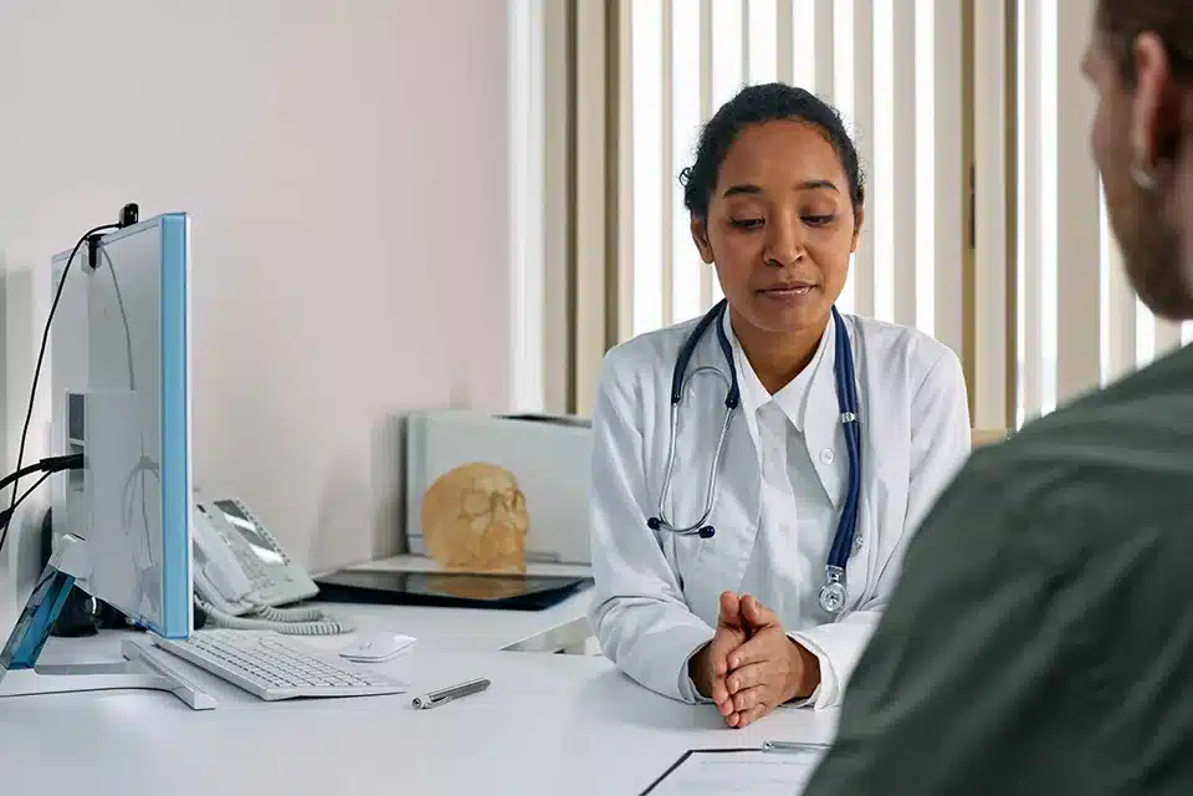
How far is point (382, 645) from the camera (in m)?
1.732
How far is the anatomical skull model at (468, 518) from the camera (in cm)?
257.2
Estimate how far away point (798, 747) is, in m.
1.289
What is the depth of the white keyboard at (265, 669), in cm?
160.1
